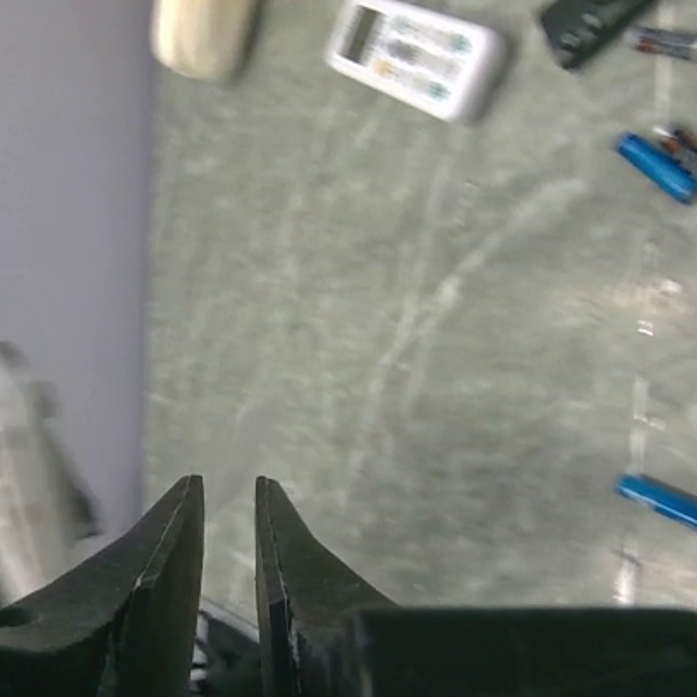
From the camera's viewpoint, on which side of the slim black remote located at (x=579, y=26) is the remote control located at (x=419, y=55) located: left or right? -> left
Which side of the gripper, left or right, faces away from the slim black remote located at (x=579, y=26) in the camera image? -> left
